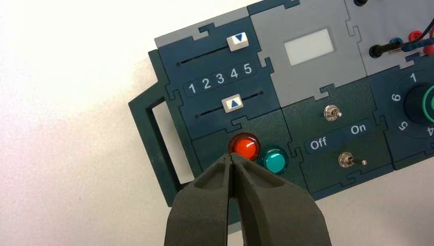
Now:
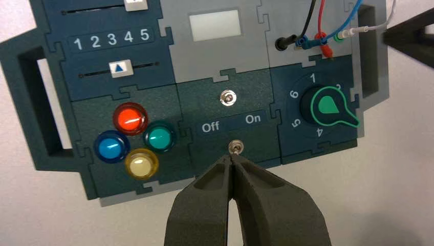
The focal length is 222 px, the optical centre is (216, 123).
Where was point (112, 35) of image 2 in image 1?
[220, 75]
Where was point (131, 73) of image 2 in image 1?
[242, 105]
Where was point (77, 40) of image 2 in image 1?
[191, 85]
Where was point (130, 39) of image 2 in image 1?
[236, 75]
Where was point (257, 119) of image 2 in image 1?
[362, 128]
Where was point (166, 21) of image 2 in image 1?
[264, 52]
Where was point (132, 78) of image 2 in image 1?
[242, 110]
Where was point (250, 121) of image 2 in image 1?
[355, 131]
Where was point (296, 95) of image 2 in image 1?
[398, 98]
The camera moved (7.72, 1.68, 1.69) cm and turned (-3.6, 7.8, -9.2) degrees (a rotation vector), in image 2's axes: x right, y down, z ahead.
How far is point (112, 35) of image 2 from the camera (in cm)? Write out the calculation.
In image 1: (220, 75)
Lens distortion: small
Without the rotation = (220, 75) rotated by (3.6, -7.8, 9.2) degrees = (199, 59)
Parallax in x = 199 - 112 = 87 px
Pixels from centre = 199 - 216 = -17 px
Depth = (focal length * move right - pixels from centre * move ahead) / parallax = (222 * 7.72 - (-17) * 1.69) / 87 = (1713.84 - (-28.73)) / 87 = 1742.57 / 87 = 20.0 cm
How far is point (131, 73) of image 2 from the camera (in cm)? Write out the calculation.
In image 1: (242, 105)
Lens distortion: small
Without the rotation = (242, 105) rotated by (3.6, -7.8, 9.2) degrees = (216, 93)
Parallax in x = 216 - 131 = 85 px
Pixels from centre = 216 - 216 = 0 px
Depth = (focal length * move right - pixels from centre * move ahead) / parallax = (222 * 7.72 - 0 * 1.69) / 85 = (1713.84 - 0) / 85 = 1713.84 / 85 = 20.2 cm
